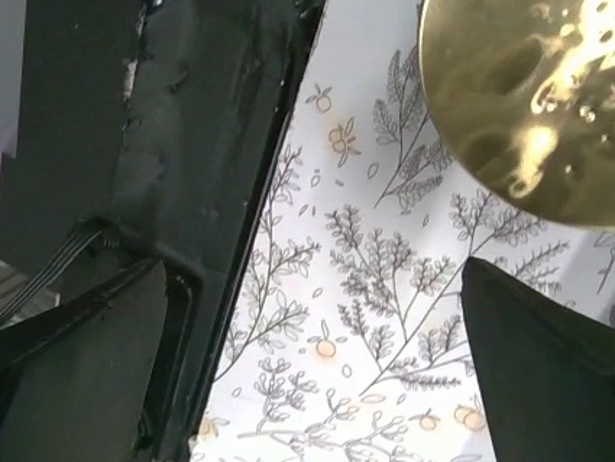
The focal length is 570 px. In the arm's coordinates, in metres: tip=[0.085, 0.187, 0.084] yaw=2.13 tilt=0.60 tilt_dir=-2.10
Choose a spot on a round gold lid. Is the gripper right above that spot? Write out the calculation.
Round gold lid: at (599, 51)
Spot straight below the gripper: (375, 185)
Offset right in the picture ~ 0.061 m
Offset up in the picture ~ 0.058 m
Picture right, in the arm's axes = (cos(yaw), sin(yaw)) = (cos(2.13), sin(2.13)) = (-0.531, 0.848)
Picture up, in the arm's axes = (-sin(yaw), cos(yaw)) = (-0.848, -0.531)
Move = offset right * picture right + offset up * picture up = 0.061 * (-0.531, 0.848) + 0.058 * (-0.848, -0.531) = (-0.082, 0.021) m
New position = tip + move = (0.085, 0.187) + (-0.082, 0.021) = (0.003, 0.208) m
Length of the move = sqrt((-0.082)**2 + 0.021**2) = 0.085 m
Lined up (within 0.02 m)? 0.085 >= 0.02, so no
